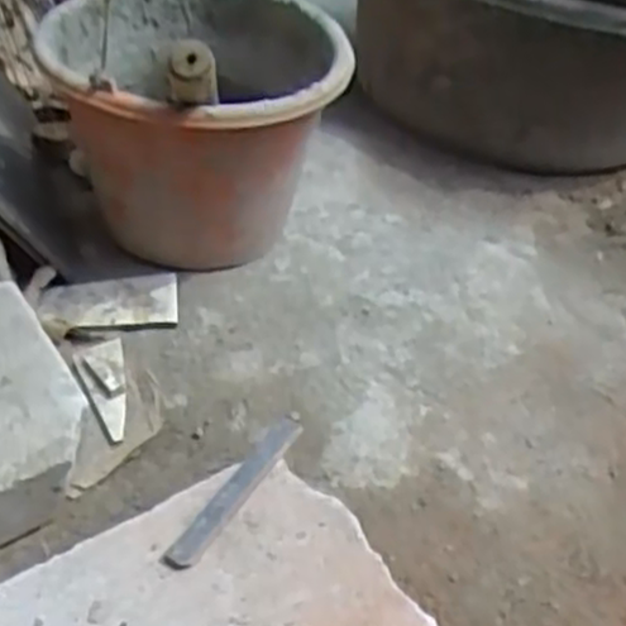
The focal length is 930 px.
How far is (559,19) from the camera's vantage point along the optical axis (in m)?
0.981

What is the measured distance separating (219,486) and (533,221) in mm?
577

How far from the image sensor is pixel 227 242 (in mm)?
908

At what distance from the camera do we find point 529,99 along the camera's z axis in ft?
3.633

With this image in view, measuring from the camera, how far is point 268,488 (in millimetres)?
642

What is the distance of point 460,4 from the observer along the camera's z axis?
3.311 feet

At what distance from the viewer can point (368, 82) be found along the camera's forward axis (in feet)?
3.827

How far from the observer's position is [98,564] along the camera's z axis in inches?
23.50

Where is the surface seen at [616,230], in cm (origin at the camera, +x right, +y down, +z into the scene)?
(34.7, -9.3, 110.6)

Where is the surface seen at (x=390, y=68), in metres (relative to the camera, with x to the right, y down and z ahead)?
(0.089, -0.286, 1.128)

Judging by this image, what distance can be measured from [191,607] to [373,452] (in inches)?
9.42

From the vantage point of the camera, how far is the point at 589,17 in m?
0.979

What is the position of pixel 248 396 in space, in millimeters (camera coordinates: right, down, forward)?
(-56, 72, 789)

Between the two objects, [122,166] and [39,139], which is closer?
[122,166]

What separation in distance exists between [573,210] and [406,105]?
0.781 ft

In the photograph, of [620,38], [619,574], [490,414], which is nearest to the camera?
[619,574]

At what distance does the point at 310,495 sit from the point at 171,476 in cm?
14.7

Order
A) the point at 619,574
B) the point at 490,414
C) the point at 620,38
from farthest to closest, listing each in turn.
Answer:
1. the point at 620,38
2. the point at 490,414
3. the point at 619,574

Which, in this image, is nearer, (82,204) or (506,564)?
(506,564)

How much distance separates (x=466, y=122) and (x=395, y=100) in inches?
3.54

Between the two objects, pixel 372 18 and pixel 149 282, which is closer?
pixel 149 282

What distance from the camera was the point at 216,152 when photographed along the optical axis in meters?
0.779

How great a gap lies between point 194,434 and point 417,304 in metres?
0.268
